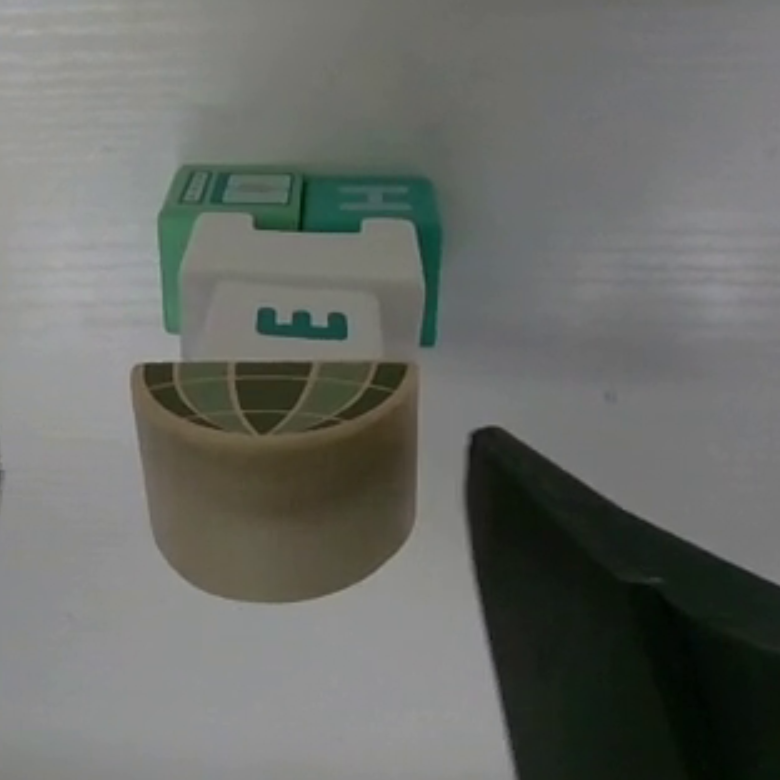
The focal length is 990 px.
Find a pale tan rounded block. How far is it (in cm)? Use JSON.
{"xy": [261, 516], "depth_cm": 13.7}
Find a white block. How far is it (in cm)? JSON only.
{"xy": [373, 261], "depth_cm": 18.5}
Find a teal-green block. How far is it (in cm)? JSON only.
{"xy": [338, 203], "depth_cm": 21.2}
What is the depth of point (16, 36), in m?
0.218
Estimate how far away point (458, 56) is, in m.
0.215
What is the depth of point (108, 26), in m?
0.216
